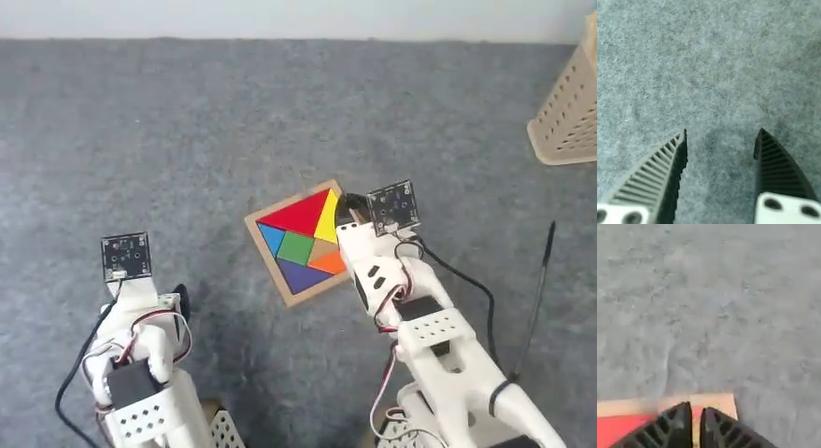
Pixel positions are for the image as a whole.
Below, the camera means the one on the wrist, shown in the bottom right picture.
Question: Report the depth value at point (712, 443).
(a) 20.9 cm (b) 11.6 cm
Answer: b

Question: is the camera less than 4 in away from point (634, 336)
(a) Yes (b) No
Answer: b

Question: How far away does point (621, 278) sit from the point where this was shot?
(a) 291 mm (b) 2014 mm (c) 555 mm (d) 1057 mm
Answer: a

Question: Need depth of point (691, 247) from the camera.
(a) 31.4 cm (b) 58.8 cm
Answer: a

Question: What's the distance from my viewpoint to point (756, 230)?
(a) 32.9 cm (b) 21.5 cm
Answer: a

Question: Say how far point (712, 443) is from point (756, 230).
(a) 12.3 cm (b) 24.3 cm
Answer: b

